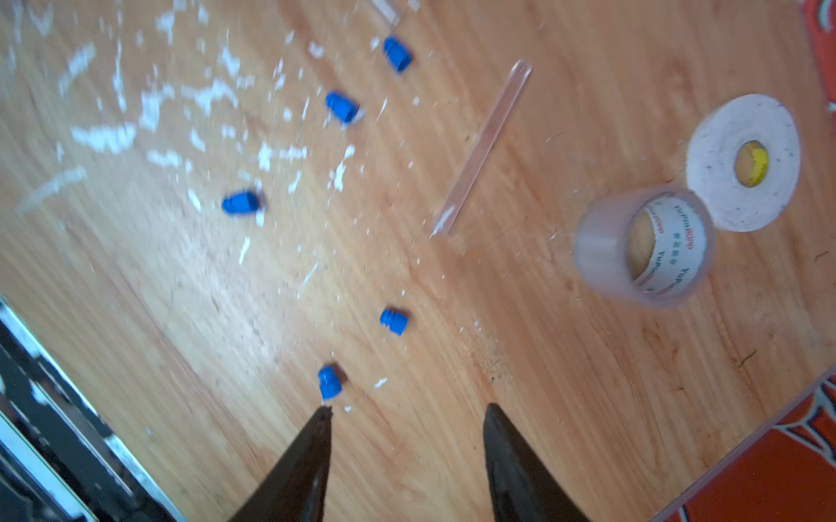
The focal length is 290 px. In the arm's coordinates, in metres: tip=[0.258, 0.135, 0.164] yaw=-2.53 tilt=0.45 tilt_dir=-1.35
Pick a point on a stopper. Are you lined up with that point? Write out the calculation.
Stopper: at (328, 381)
Where the gripper would land: (377, 308)
Offset right in the picture ≈ -0.040 m
Offset up in the picture ≈ -0.053 m
Picture right, in the arm's axes = (cos(yaw), sin(yaw)) = (cos(-2.53), sin(-2.53)) = (-0.819, -0.574)
Picture up, in the arm's axes = (-sin(yaw), cos(yaw)) = (0.574, -0.819)
Move = offset right · picture right + offset up · picture up = -0.040 · (-0.819, -0.574) + (-0.053) · (0.574, -0.819) = (0.002, 0.066) m
Target = tip + move = (0.258, 0.135) + (0.002, 0.066) = (0.260, 0.201) m
Distance to move = √(0.002² + 0.066²) = 0.066 m
Lined up (within 0.02 m)? 0.066 ≥ 0.02, so no
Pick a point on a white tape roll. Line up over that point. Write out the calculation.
White tape roll: at (743, 163)
Where the gripper would land: (377, 308)
Offset right in the picture ≈ 0.363 m
Offset up in the picture ≈ 0.129 m
Picture right, in the arm's axes = (cos(yaw), sin(yaw)) = (cos(-2.53), sin(-2.53)) = (-0.819, -0.574)
Picture up, in the arm's axes = (-sin(yaw), cos(yaw)) = (0.574, -0.819)
Move = offset right · picture right + offset up · picture up = 0.363 · (-0.819, -0.574) + 0.129 · (0.574, -0.819) = (-0.223, -0.314) m
Target = tip + move = (0.258, 0.135) + (-0.223, -0.314) = (0.035, -0.179) m
Distance to move = √((-0.223)² + (-0.314)²) = 0.385 m
Already lined up (within 0.02 m)? 0.385 ≥ 0.02, so no
